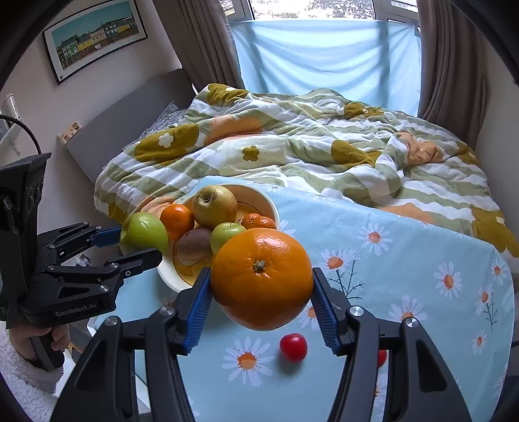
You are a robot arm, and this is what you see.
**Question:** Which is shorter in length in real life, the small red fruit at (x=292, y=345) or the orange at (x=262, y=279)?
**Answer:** The small red fruit.

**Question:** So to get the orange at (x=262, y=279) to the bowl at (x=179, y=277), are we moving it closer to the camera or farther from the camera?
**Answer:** Farther.

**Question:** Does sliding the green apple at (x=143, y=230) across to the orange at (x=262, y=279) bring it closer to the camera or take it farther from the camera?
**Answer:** Closer.

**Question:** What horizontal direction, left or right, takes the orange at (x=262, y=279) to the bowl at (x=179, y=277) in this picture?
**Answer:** Left.

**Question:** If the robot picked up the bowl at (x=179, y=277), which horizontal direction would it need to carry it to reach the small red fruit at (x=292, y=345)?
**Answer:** Right.

